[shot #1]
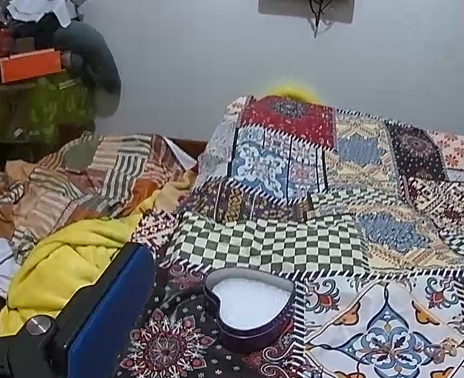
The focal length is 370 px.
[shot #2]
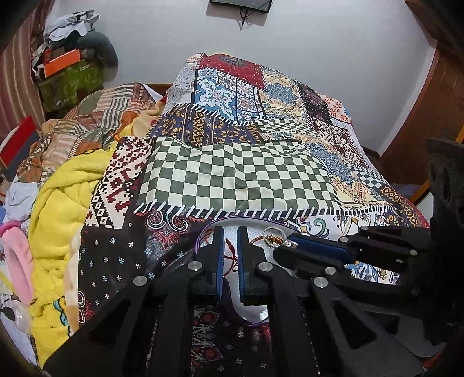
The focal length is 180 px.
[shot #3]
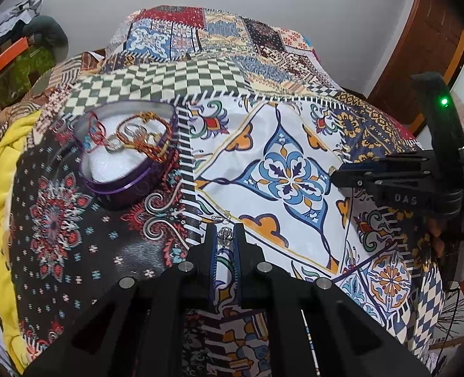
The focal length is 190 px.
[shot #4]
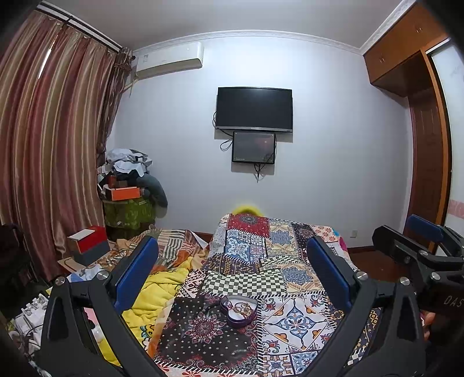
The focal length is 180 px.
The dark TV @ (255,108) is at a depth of 155.9 cm.
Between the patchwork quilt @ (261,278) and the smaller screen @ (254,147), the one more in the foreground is the patchwork quilt.
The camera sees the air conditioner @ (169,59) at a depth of 152.0 cm.
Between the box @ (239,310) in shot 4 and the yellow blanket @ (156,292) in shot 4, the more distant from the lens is the yellow blanket.
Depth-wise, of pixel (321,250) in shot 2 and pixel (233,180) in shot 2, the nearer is pixel (321,250) in shot 2.
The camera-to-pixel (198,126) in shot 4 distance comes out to 171.2 cm.
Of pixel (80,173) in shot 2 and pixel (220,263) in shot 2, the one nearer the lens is pixel (220,263) in shot 2.
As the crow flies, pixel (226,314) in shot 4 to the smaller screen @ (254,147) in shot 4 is 142.4 cm.
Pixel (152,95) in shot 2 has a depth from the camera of 67.4 cm.
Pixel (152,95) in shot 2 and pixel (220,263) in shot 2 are 82.7 cm apart.
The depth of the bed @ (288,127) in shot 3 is 19.3 cm.
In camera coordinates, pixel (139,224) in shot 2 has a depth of 15.5 cm.
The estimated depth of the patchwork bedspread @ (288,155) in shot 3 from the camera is 19.0 cm.
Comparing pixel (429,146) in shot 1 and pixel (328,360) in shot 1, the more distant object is pixel (429,146) in shot 1.
